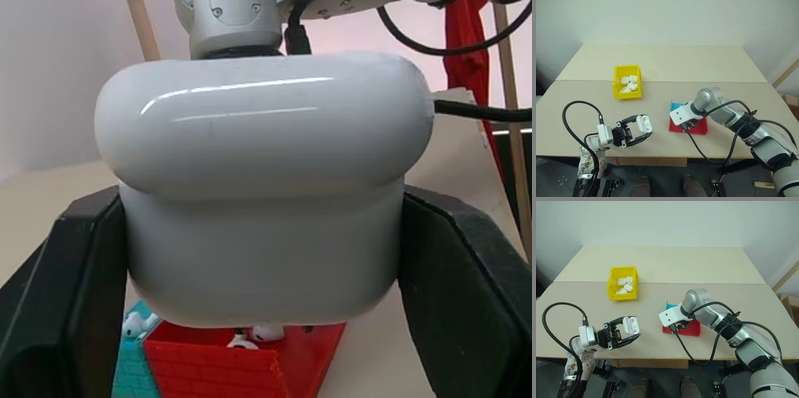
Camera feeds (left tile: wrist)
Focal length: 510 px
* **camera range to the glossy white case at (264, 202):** 84 millimeters
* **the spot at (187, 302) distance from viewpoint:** 92 millimeters
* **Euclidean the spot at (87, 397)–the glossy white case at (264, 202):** 39 millimeters
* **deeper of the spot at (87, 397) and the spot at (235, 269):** The spot at (235, 269)
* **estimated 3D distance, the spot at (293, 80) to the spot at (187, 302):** 44 millimeters
